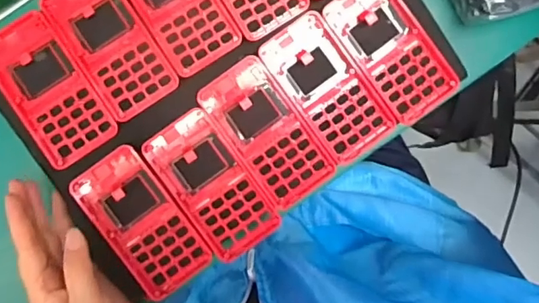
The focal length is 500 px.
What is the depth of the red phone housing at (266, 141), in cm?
41.7
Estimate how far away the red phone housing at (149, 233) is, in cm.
41.3
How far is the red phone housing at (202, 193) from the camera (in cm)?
41.7
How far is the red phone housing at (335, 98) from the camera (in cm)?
42.3
